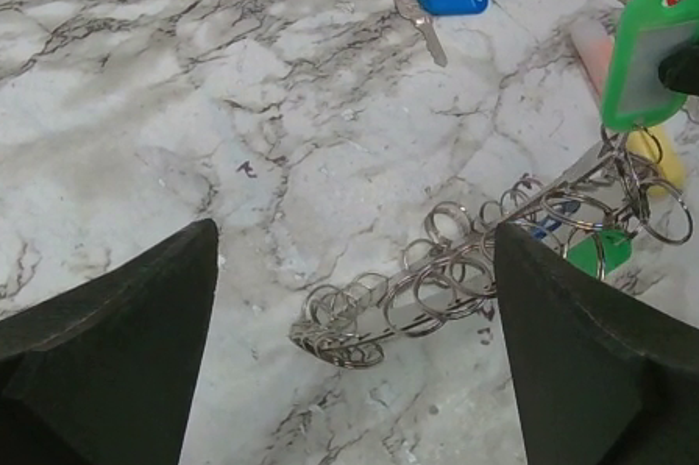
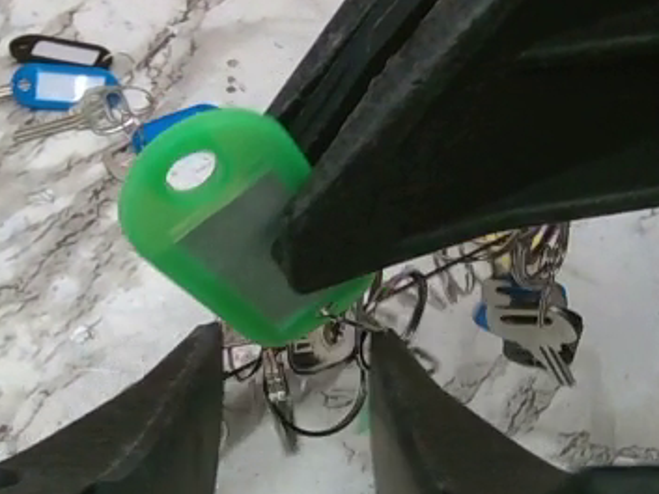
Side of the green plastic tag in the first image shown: right.
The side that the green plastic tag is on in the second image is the left.
